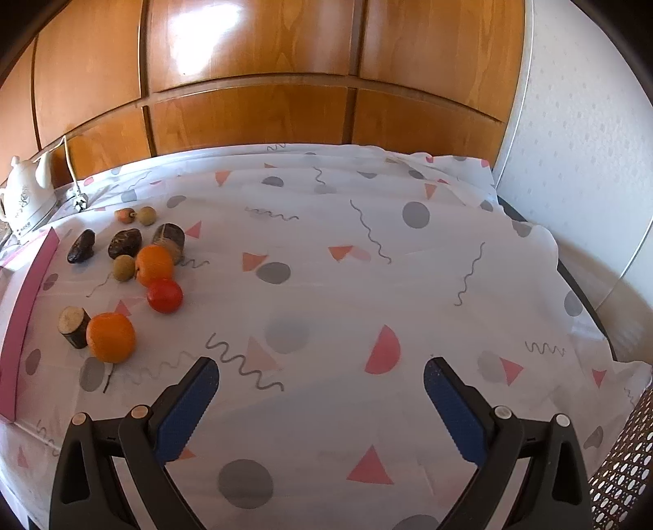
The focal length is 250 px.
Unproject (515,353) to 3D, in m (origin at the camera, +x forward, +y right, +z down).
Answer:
(0.168, 0.174, 0.061)

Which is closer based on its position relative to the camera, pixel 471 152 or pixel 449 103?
pixel 449 103

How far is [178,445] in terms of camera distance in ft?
0.205

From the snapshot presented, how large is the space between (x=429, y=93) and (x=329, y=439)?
55.4 centimetres

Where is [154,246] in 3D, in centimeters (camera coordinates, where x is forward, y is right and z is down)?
(18.4, -14.7, -3.4)

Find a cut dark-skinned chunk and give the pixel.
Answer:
[74,325]

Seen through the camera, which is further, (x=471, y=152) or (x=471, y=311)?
(x=471, y=152)

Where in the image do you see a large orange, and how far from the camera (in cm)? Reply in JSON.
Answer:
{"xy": [109, 338], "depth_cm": 12.4}

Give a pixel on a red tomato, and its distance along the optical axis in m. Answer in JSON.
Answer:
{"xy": [164, 296], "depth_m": 0.170}

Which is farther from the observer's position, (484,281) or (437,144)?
(437,144)

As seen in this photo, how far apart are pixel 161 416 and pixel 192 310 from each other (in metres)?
0.133

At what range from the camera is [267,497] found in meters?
0.096

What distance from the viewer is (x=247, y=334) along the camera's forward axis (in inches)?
6.82

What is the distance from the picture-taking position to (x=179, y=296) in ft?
0.586

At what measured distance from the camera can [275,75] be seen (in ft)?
1.032

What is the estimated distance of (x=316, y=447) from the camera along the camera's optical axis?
12.1 centimetres

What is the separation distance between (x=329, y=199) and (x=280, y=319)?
163 mm

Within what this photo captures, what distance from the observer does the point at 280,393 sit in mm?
144

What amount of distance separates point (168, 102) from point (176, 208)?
0.827 ft

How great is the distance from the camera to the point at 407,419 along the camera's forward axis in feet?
0.441
